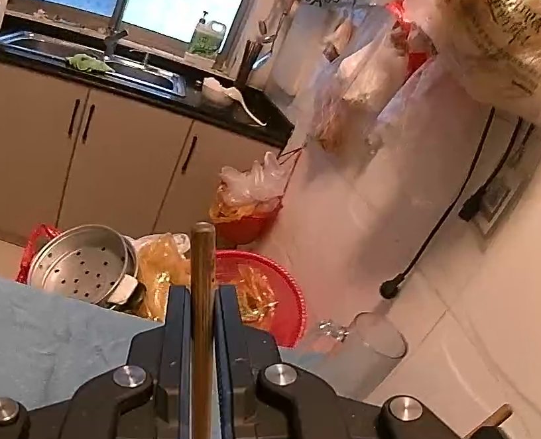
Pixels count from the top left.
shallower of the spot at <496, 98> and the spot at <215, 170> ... spot at <496, 98>
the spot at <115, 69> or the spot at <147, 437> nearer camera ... spot at <147, 437>
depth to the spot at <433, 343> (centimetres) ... 59.9
